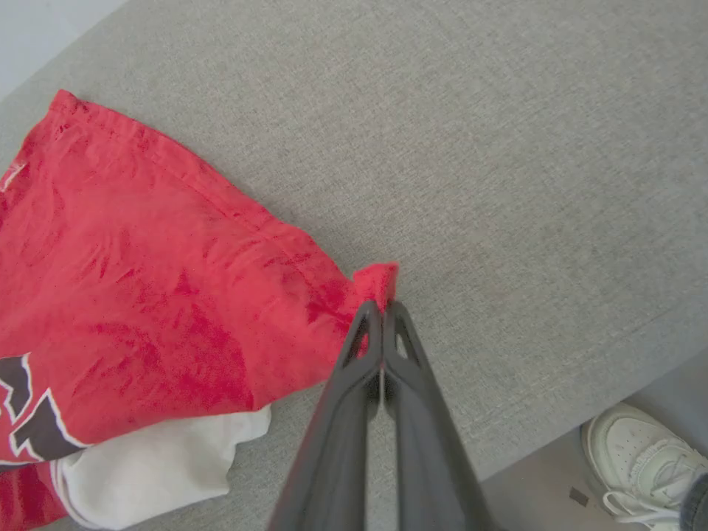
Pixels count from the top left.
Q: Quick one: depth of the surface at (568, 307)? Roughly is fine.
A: 16 centimeters
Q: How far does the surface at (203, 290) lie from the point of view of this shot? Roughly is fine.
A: 18 centimeters
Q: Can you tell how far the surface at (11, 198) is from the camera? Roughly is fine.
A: 26 centimeters
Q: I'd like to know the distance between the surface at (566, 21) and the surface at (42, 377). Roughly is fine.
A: 32 centimeters
